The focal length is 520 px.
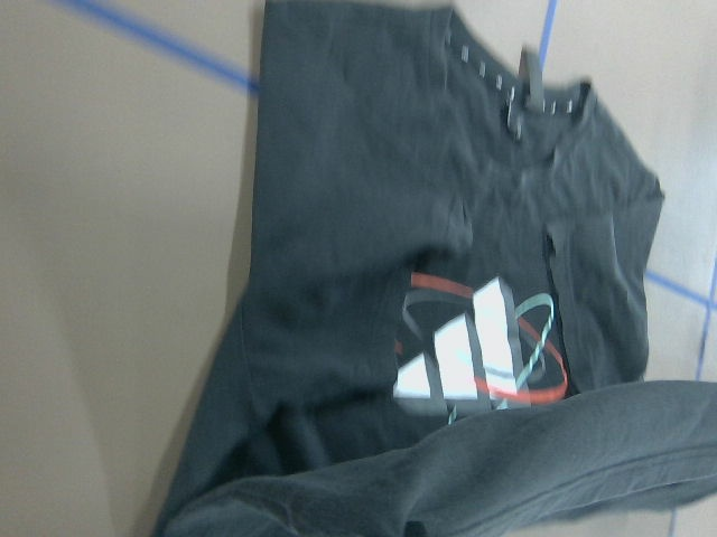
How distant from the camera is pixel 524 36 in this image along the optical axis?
18.08 inches

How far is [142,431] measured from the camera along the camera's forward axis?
30.5 cm

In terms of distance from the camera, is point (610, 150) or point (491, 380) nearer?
point (491, 380)

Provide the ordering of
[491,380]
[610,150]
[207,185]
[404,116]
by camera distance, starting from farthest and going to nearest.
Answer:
[610,150] → [491,380] → [404,116] → [207,185]

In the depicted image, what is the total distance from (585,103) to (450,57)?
17.7cm

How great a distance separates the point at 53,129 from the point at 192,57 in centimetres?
8.9

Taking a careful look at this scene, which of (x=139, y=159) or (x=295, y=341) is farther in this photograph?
(x=295, y=341)

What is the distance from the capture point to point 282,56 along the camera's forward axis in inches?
13.16

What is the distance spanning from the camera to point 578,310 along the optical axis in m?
0.518

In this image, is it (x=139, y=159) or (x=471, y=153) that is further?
(x=471, y=153)

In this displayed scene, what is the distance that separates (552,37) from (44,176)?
1.423 ft

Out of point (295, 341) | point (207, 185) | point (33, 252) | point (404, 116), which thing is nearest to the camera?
point (33, 252)

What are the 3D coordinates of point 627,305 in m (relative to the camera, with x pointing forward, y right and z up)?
(0.564, 0.291, -0.037)

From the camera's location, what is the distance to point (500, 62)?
441 millimetres

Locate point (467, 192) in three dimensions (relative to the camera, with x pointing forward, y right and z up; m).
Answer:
(0.430, 0.090, 0.065)

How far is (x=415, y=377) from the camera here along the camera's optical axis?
16.14 inches

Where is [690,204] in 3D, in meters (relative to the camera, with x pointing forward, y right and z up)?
(0.632, 0.403, 0.082)

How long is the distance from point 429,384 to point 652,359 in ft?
1.105

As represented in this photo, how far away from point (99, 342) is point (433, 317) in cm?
24.0

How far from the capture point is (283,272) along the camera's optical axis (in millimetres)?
345

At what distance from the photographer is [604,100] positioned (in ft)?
1.728

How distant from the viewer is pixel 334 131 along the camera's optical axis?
0.355m

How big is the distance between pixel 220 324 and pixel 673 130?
1.849 ft
